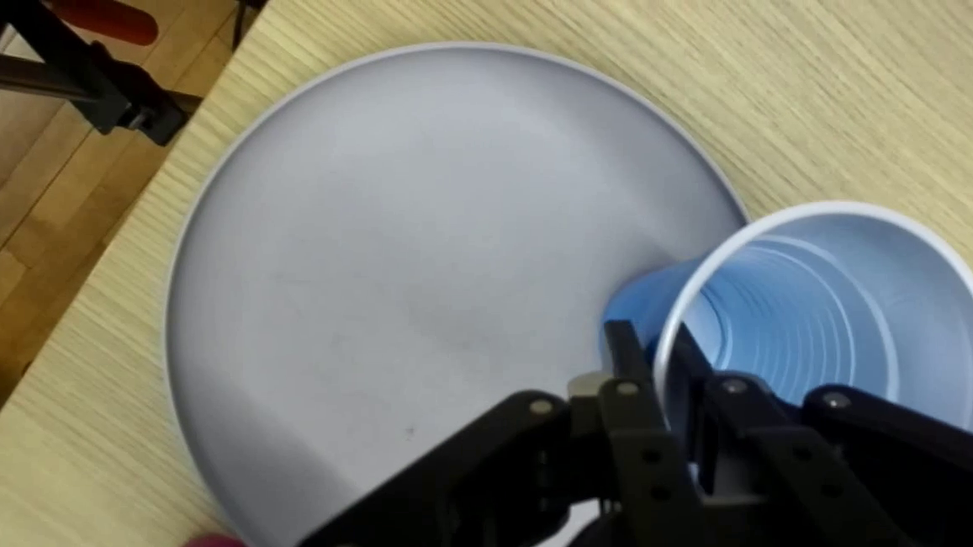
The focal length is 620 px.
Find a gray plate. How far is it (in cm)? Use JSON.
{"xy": [438, 204], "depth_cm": 26.7}
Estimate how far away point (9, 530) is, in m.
0.309
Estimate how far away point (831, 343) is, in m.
0.194
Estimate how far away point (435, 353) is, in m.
0.281
